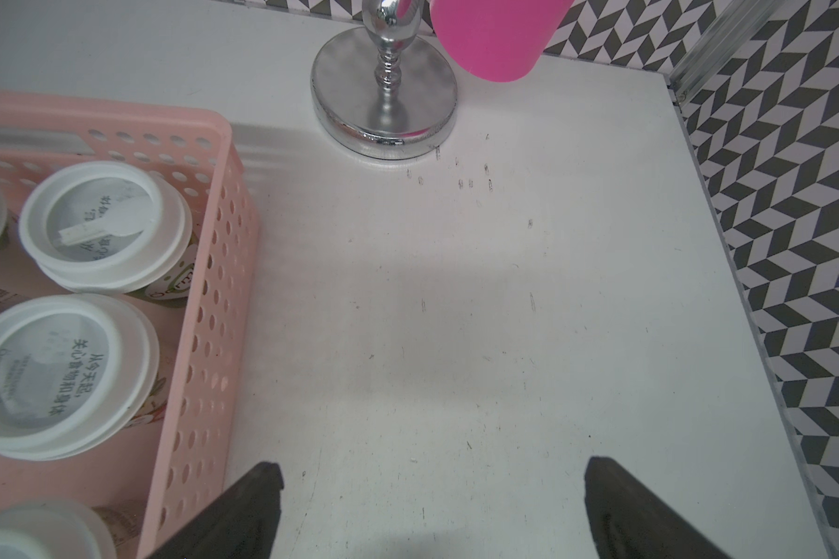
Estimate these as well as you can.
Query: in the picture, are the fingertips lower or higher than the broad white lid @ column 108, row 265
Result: Lower.
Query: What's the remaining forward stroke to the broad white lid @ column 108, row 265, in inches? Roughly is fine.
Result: Approximately 3 in.
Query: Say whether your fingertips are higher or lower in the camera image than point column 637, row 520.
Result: Higher.
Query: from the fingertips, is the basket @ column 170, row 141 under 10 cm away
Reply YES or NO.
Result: NO.
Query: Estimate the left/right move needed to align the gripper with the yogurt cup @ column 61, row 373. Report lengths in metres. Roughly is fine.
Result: Left by 0.18 m.
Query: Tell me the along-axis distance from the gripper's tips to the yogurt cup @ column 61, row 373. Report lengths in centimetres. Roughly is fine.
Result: Approximately 6 cm.
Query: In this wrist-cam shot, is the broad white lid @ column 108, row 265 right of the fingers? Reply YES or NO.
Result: NO.
